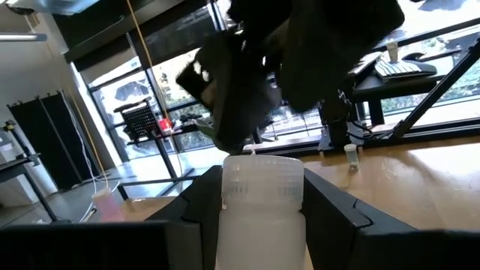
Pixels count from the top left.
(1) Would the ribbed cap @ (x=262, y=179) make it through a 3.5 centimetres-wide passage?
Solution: yes
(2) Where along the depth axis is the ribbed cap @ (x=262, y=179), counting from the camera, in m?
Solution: about 0.086 metres
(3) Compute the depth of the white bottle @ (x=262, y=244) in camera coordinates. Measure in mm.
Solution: about 83 millimetres
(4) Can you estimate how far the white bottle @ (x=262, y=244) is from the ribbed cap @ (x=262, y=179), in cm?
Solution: about 2.2 centimetres
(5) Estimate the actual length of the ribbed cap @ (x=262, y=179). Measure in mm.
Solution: about 30 millimetres
